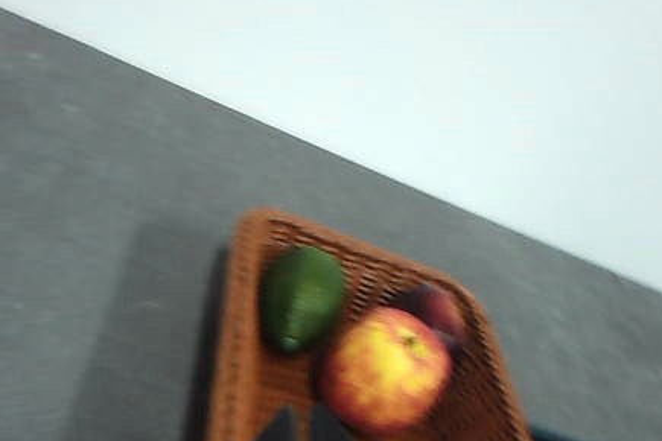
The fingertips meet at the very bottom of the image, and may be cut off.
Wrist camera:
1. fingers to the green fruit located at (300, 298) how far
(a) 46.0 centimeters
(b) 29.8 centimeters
(b)
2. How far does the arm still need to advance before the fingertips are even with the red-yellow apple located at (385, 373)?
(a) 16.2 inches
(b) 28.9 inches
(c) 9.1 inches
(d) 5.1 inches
(c)
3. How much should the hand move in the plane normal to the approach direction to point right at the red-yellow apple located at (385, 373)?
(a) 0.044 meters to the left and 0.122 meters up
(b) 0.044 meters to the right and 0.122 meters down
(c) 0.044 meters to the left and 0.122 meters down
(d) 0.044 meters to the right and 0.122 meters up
(b)
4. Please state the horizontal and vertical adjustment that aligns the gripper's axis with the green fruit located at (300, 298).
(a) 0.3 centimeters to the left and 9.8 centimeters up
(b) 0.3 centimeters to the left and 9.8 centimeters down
(b)
